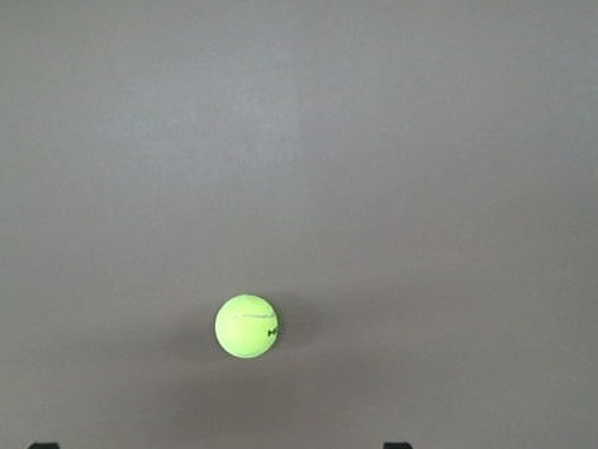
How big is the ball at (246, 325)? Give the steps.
True size: about 6.5 cm
Edge pixels: (246, 294), (246, 358)
Apparent size = 358 - 294 = 64 px
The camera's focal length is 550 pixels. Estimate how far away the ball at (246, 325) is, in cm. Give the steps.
Distance = focal length * true size / apparent size = 550 * 6.5 / 64 = 55.9 cm
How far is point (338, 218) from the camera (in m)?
0.598
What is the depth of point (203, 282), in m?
0.603
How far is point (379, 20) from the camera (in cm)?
57.8
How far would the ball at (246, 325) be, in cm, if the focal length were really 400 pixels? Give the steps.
Distance = focal length * true size / apparent size = 400 * 6.5 / 64 = 40.6 cm
